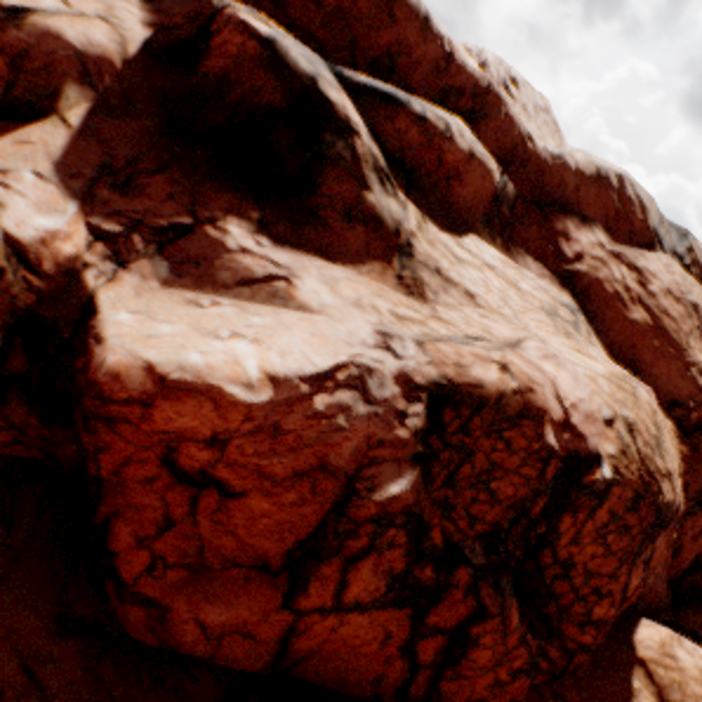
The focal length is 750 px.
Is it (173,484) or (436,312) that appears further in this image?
(436,312)

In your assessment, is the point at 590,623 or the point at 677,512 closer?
the point at 590,623

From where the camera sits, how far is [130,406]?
14575mm

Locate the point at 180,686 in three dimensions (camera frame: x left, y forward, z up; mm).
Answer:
(3248, 15120, -6644)

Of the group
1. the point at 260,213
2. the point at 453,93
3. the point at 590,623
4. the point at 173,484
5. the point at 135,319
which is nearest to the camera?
the point at 173,484

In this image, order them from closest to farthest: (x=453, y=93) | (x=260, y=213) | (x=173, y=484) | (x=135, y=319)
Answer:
(x=173, y=484)
(x=135, y=319)
(x=260, y=213)
(x=453, y=93)

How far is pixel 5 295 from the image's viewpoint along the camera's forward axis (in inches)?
652

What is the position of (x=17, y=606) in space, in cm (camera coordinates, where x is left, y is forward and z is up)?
(612, 1498, -486)

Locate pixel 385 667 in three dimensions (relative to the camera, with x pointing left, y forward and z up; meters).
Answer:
(-0.87, 17.04, -7.33)

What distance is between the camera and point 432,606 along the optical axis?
16517 millimetres

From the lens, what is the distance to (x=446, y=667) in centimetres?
1743

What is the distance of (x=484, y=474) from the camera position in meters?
17.1

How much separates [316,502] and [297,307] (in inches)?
206

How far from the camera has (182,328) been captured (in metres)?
16.6

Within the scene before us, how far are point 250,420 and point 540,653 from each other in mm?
9851

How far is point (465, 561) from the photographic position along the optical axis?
16465mm

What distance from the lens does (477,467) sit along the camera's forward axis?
1710 centimetres

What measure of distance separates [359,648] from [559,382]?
27.0ft

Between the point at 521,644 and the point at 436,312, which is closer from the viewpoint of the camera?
the point at 521,644

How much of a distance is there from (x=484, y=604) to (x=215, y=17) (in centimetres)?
1780

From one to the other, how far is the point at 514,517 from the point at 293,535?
16.6 feet

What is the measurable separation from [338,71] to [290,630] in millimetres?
17327

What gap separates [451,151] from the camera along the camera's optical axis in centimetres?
2611
